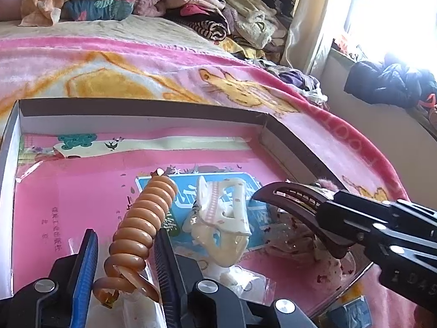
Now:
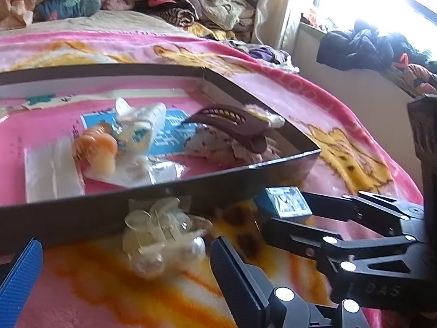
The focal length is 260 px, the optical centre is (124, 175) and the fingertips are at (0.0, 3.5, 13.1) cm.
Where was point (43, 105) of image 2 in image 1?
[83, 151]
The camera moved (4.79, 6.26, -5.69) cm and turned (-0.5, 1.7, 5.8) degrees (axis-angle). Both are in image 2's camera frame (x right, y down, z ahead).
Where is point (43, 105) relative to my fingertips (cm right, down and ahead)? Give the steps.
Match in image 1: (83, 151)
Lens distortion: too large to triangulate
Depth by eye ≈ 28.5 cm
Right of the camera ≈ -9.3 cm
Down from the camera ≈ -8.1 cm
From the fingertips = (right, down, depth) − fingertips = (-9.3, -8.1, 28.5) − (0.0, 3.5, 13.1) = (-9.3, -11.6, 15.4) cm
Between the fingers? no
